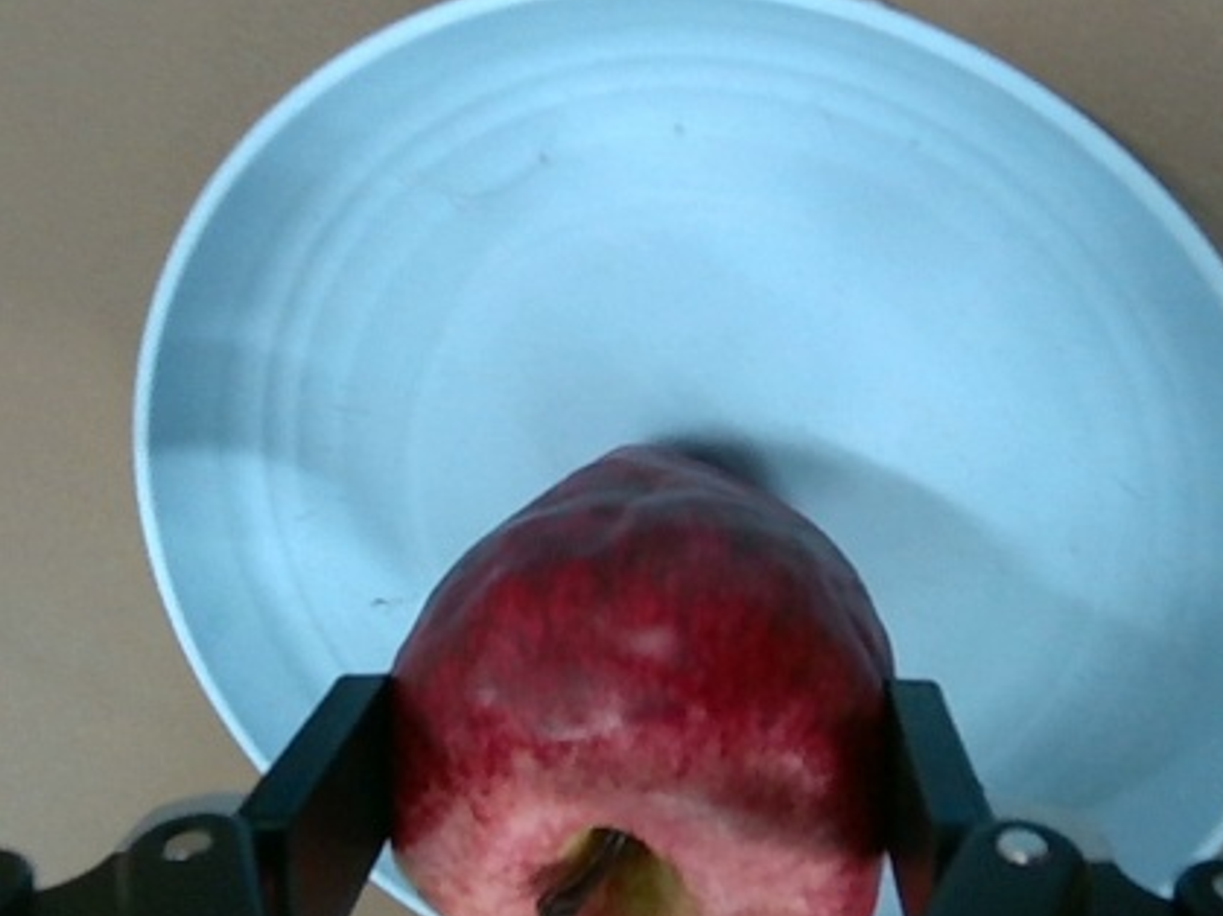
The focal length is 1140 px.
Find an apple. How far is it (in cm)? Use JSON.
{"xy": [643, 675], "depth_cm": 13.1}
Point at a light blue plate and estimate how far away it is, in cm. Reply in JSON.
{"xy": [585, 211], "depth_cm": 18.8}
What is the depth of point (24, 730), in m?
0.273
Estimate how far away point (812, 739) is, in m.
0.134
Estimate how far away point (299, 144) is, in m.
0.181
